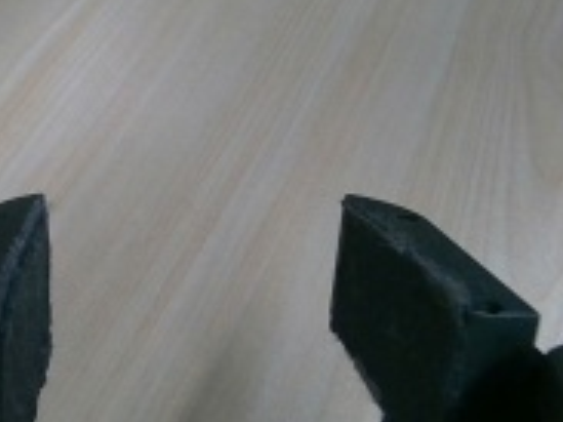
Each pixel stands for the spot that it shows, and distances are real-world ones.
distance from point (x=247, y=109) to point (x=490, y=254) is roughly 79mm
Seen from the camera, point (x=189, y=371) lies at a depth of 158mm.
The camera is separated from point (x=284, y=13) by 237mm.
